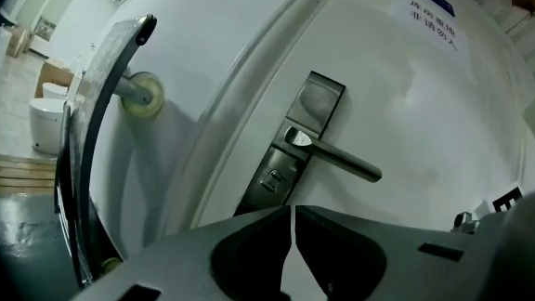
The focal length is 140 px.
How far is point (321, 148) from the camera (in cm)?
16.0
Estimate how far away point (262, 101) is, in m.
0.247
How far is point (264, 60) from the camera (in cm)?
26.8
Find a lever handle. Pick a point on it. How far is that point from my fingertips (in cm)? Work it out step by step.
Where the fingertips would meet: at (298, 202), depth ≈ 11.0 cm
Lever handle: at (296, 137), depth ≈ 17.1 cm
Ahead = object depth − fingertip depth = 17.1 − 11.0 = 6.1 cm
Right of the fingertips ≈ 0.1 cm
Down from the fingertips ≈ -5.3 cm
Distance = √(ahead² + right² + down²) = √(6.1² + 0.1² + (-5.3)²) = 8.1 cm
